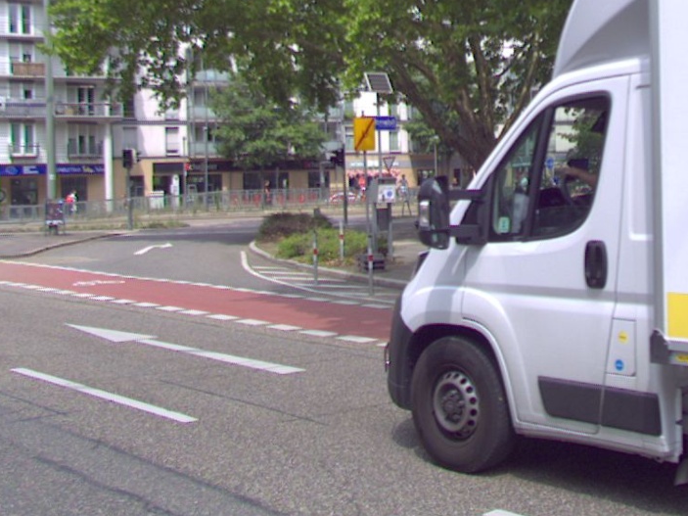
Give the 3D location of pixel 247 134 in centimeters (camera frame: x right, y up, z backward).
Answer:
(-696, 906, -7434)

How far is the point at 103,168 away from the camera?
244 ft

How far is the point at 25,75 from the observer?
72.0 m

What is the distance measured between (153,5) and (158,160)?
50102 millimetres

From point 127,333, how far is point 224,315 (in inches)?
71.3

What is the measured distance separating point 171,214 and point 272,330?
144ft

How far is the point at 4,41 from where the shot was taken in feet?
236

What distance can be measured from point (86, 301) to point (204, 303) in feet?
6.49

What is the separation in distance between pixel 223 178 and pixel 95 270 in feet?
192

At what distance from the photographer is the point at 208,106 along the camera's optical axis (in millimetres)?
79954

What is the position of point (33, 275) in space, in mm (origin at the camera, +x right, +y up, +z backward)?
(-6151, -269, -21100)

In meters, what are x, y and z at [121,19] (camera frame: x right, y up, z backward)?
(-6.48, 6.97, -29.98)

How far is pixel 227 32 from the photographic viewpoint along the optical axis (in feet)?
111

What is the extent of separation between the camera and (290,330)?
37.3 ft

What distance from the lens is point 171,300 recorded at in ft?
49.6

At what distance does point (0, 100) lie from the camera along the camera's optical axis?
7222cm

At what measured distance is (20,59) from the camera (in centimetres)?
7250
